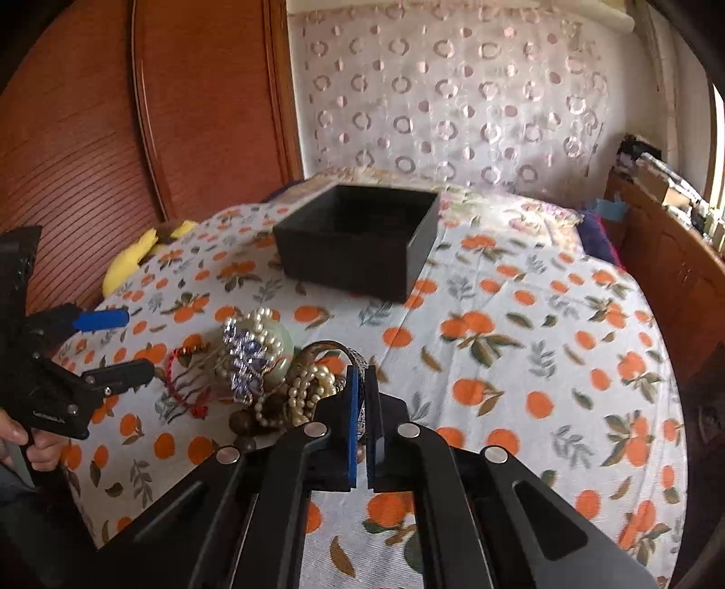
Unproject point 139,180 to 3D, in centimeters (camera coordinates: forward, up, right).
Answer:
(62.8, 41.3, -72.7)

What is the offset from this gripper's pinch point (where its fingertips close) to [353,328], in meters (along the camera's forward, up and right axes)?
(0.088, 0.019, -0.007)

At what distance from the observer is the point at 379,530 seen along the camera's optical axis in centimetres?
10.8

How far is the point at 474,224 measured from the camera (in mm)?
932

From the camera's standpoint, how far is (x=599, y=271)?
250mm

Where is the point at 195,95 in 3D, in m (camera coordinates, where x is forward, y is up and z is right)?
(0.661, 0.765, -0.602)

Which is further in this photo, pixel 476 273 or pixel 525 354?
pixel 476 273

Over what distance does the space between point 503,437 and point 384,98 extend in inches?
86.37

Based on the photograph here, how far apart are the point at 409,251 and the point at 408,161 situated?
6.722ft

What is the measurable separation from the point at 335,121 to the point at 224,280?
2.153 meters

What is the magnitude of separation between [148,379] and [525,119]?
2195 mm

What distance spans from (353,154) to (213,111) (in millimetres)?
1439

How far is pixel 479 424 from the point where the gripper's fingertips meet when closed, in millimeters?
82

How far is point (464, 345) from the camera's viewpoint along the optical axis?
19.5 centimetres

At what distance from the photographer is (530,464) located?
0.400 ft

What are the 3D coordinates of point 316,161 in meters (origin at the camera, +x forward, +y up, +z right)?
(2.161, 1.244, -0.379)

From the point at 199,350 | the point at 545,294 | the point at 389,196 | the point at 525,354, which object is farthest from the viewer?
the point at 389,196

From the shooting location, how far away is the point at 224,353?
201mm

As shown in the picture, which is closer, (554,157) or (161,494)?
(161,494)

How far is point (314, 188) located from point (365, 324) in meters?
1.132

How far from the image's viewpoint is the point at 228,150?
0.921 m

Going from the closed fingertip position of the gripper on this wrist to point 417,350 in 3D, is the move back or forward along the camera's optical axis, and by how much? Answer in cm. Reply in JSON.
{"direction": "forward", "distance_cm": 6.7}

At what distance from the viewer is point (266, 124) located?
1.064 m

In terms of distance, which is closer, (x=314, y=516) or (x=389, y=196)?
(x=314, y=516)

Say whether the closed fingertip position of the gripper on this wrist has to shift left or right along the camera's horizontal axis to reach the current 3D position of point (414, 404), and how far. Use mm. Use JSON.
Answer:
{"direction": "right", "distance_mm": 32}

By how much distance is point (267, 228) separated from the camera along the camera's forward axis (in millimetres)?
374

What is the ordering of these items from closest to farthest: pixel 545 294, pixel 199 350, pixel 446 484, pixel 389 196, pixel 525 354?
pixel 446 484 → pixel 525 354 → pixel 199 350 → pixel 545 294 → pixel 389 196
